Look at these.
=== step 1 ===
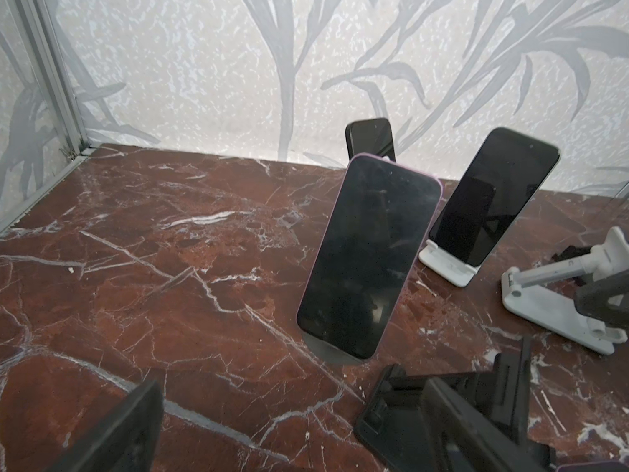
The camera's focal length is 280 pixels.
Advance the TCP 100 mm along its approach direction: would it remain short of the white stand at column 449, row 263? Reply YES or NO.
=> YES
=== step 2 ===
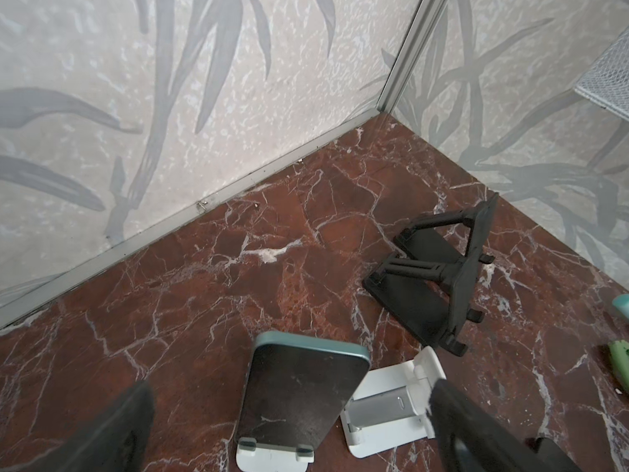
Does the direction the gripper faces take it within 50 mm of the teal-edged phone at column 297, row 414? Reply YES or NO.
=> NO
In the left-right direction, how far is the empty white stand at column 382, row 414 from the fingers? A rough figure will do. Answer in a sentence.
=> With respect to the gripper tips, the lateral displacement of the empty white stand at column 382, row 414 is 80 mm right.
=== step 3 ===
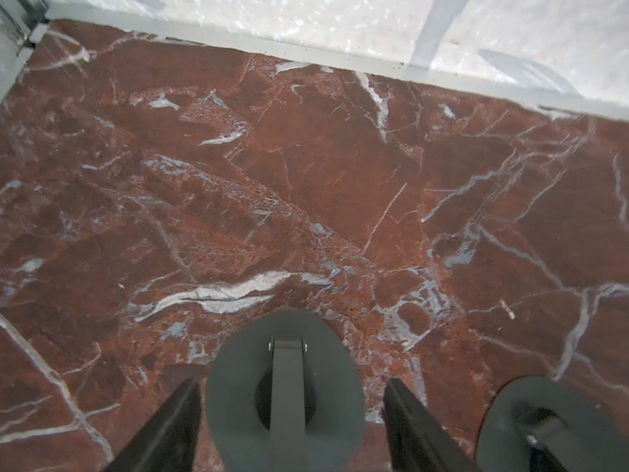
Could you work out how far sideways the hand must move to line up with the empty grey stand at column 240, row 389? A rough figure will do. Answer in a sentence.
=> The lateral offset of the empty grey stand at column 240, row 389 from the gripper fingertips is 29 mm left.
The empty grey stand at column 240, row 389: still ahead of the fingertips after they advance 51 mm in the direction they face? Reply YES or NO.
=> NO
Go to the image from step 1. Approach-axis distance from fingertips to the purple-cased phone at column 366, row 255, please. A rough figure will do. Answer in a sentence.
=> In the gripper's forward direction, the gap from the tips to the purple-cased phone at column 366, row 255 measures 127 mm.
